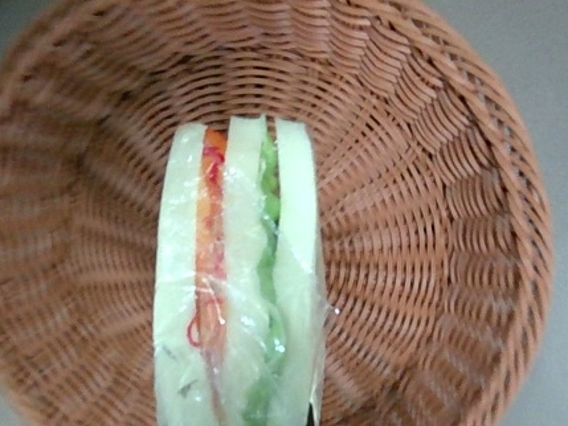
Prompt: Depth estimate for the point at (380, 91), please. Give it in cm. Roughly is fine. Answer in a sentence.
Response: The point at (380, 91) has a depth from the camera of 26 cm.

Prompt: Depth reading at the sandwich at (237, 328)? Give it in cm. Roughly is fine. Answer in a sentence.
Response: Along the camera's viewing axis, the sandwich at (237, 328) is 13 cm out.

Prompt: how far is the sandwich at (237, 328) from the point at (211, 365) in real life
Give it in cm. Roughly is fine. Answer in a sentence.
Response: The point at (211, 365) and the sandwich at (237, 328) are 1 cm apart.

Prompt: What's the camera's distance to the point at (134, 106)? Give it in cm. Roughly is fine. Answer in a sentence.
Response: Judging by eye, the point at (134, 106) is 28 cm from the camera.

